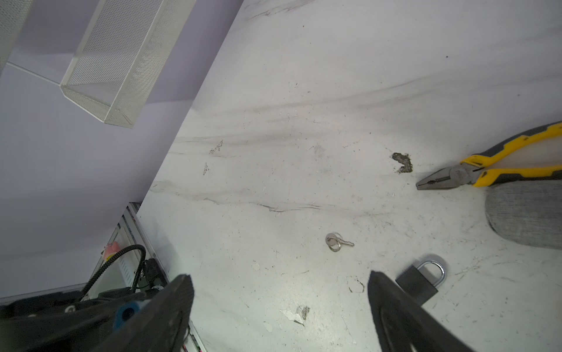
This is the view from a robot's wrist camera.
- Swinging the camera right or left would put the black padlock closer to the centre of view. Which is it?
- right
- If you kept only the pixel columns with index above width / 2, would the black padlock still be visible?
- yes
